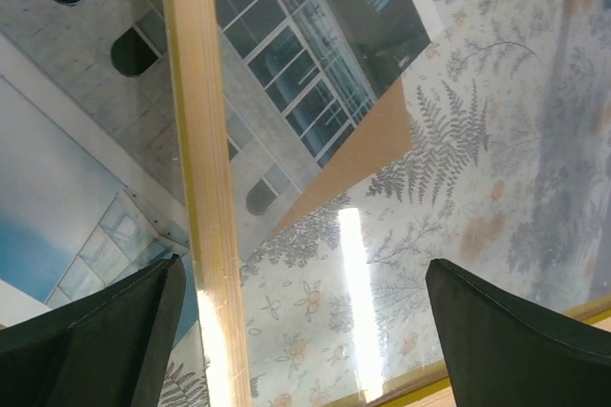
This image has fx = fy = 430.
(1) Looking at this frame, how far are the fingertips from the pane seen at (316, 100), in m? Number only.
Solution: 0.132
